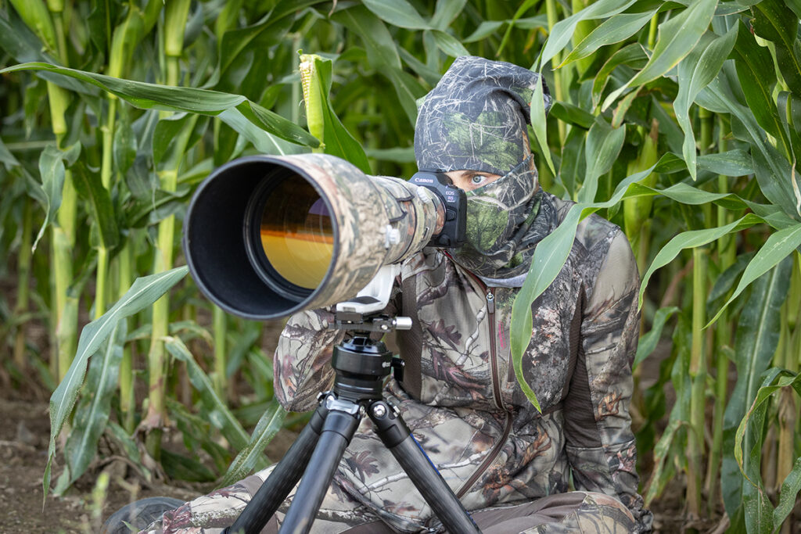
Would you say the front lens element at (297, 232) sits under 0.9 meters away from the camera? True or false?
False
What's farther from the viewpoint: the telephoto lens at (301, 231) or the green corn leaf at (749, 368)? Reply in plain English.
The green corn leaf lies farther out.
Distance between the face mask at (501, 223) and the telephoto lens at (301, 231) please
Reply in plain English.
Somewhere around 0.37 meters.
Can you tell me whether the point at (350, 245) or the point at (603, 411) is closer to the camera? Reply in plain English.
It looks like the point at (350, 245) is nearer.
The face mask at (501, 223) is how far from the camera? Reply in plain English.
The face mask at (501, 223) sits about 1.74 meters away.
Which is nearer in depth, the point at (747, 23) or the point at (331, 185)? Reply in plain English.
The point at (331, 185) is the nearer one.
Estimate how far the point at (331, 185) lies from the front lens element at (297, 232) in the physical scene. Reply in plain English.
Straight line: 0.15 meters.
